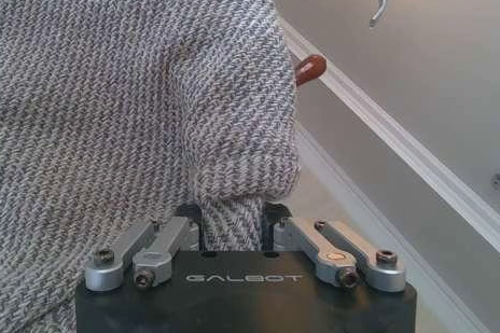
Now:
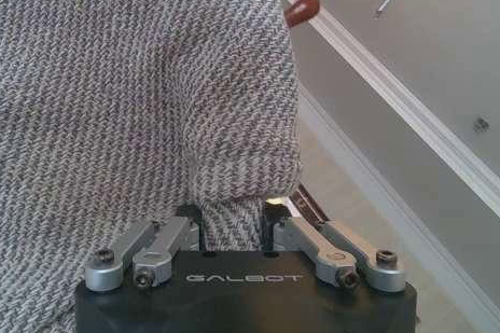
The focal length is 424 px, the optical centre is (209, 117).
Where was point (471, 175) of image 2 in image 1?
[488, 230]
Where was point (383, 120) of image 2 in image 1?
[394, 172]
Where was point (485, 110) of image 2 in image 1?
[498, 162]
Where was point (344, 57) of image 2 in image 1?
[352, 110]
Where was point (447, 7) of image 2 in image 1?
[452, 59]
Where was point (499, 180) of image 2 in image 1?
out of view
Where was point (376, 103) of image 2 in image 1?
[386, 156]
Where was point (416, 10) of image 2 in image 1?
[422, 63]
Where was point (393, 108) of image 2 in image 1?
[404, 160]
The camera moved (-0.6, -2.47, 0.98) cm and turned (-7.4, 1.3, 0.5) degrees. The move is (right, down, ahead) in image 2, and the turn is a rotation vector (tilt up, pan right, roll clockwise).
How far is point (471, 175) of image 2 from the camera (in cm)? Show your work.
Match in image 1: (488, 230)
Lens distortion: small
Corrected for the turn = (488, 230) rotated by (7.4, -1.3, -0.5) degrees = (468, 170)
Parallax in y = 170 − 175 = -5 px, too small to triangulate
Estimated depth ≈ 260.2 cm
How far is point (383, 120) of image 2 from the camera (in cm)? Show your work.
Match in image 1: (394, 172)
Lens distortion: small
Corrected for the turn = (394, 172) rotated by (7.4, -1.3, -0.5) degrees = (381, 115)
Parallax in y = 115 − 120 = -5 px, too small to triangulate
Estimated depth ≈ 308.5 cm
